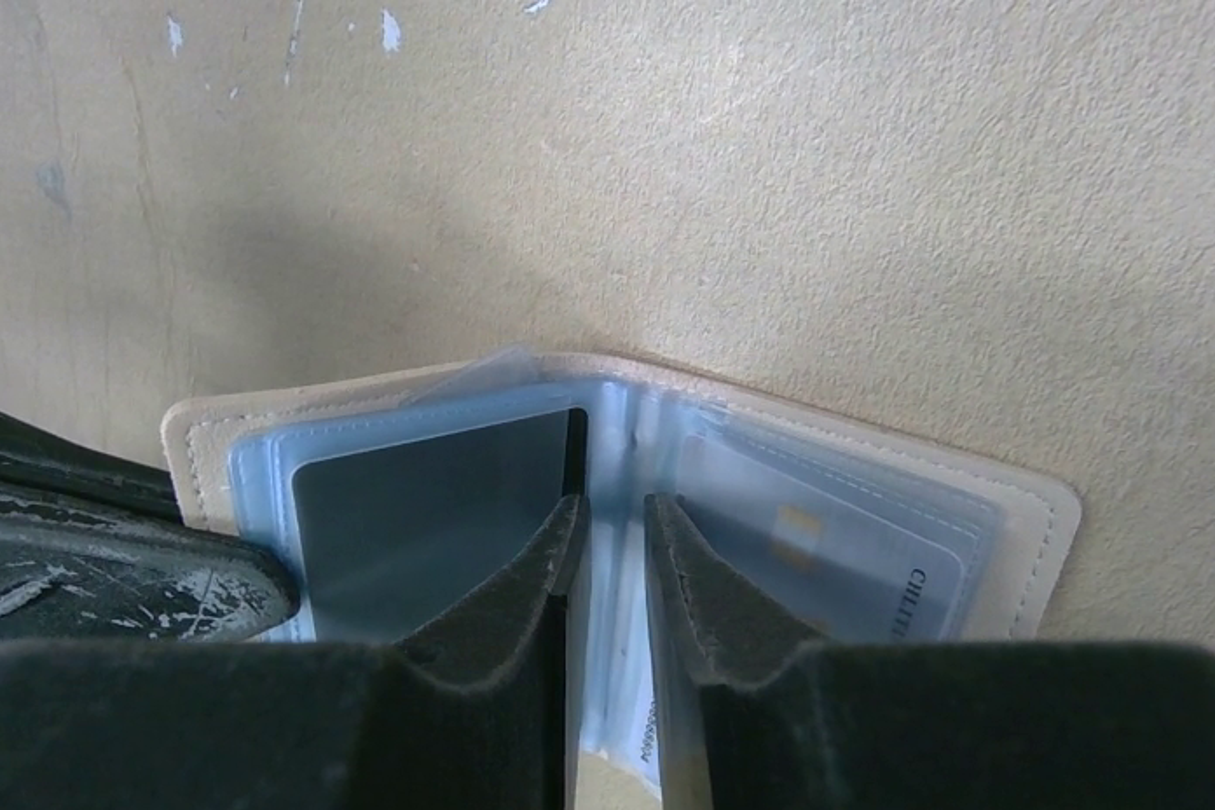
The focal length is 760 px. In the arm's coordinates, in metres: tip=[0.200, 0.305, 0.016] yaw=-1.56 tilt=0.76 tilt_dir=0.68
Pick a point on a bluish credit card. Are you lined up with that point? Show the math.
Bluish credit card: pixel (859, 531)
Going straight down, the gripper lands at: (627, 501)
Offset right in the picture ≈ 0.046 m
Offset up in the picture ≈ 0.005 m, ignoring height (the point only appears below the landing spot because of the viewpoint)
Picture right, in the arm's axes = (cos(yaw), sin(yaw)) = (cos(-1.56), sin(-1.56)) = (0.011, -1.000)
Picture up, in the arm's axes = (-sin(yaw), cos(yaw)) = (1.000, 0.011)
Move = offset right × picture right + offset up × picture up = 0.046 × (0.011, -1.000) + 0.005 × (1.000, 0.011) = (0.006, -0.046) m
New position = tip + move = (0.200, 0.305) + (0.006, -0.046) = (0.206, 0.259) m
Length of the move = √(0.006² + (-0.046)²) = 0.046 m
Lined up (within 0.02 m)? 0.046 ≥ 0.02, so no
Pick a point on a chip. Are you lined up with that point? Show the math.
Chip: pixel (798, 536)
Going straight down, the gripper lands at: (627, 501)
Offset right in the picture ≈ 0.035 m
Offset up in the picture ≈ 0.001 m
Picture right, in the arm's axes = (cos(yaw), sin(yaw)) = (cos(-1.56), sin(-1.56)) = (0.011, -1.000)
Picture up, in the arm's axes = (-sin(yaw), cos(yaw)) = (1.000, 0.011)
Move = offset right × picture right + offset up × picture up = 0.035 × (0.011, -1.000) + 0.001 × (1.000, 0.011) = (0.001, -0.035) m
New position = tip + move = (0.200, 0.305) + (0.001, -0.035) = (0.201, 0.270) m
Length of the move = √(0.001² + (-0.035)²) = 0.035 m
Lined up (within 0.02 m)? 0.035 ≥ 0.02, so no
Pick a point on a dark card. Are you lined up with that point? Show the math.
Dark card: pixel (428, 508)
Going straight down, the gripper lands at: (627, 501)
Offset right in the picture ≈ -0.023 m
Offset up in the picture ≈ 0.006 m
Picture right, in the arm's axes = (cos(yaw), sin(yaw)) = (cos(-1.56), sin(-1.56)) = (0.011, -1.000)
Picture up, in the arm's axes = (-sin(yaw), cos(yaw)) = (1.000, 0.011)
Move = offset right × picture right + offset up × picture up = -0.023 × (0.011, -1.000) + 0.006 × (1.000, 0.011) = (0.006, 0.023) m
New position = tip + move = (0.200, 0.305) + (0.006, 0.023) = (0.206, 0.328) m
Length of the move = √(0.006² + 0.023²) = 0.024 m
Lined up (within 0.02 m)? 0.024 ≥ 0.02, so no
